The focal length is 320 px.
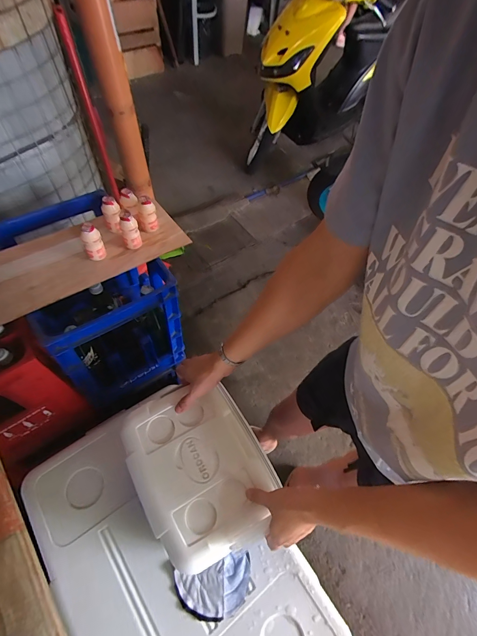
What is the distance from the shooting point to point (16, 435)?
80.1 cm

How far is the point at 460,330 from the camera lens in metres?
0.261

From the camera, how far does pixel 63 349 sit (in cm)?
64.7

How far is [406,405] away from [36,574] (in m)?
0.417

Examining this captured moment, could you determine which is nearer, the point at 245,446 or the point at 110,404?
the point at 245,446

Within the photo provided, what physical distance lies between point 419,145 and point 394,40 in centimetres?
7.6

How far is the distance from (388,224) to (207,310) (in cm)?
128.8

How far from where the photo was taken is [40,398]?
0.754m

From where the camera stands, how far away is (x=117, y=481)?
0.776 metres

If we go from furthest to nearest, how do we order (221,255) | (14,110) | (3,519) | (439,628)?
(221,255) → (439,628) → (14,110) → (3,519)

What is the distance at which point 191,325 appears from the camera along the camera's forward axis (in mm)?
1534

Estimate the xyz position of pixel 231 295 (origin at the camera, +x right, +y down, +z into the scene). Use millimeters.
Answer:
(-34, -112, 1570)

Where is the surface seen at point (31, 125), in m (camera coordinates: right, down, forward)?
(-0.543, -0.505, 0.836)

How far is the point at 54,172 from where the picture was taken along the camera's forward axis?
3.058 ft

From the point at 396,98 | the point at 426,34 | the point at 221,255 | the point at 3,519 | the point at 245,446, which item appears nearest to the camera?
the point at 426,34

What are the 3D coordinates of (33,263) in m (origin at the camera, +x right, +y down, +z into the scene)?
(-0.449, -0.120, 0.700)

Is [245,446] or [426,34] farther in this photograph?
[245,446]

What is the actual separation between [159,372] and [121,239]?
0.418 metres

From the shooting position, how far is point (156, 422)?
587 mm

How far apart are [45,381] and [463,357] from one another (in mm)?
767

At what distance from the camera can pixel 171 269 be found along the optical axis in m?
1.687

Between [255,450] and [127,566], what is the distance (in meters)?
0.384
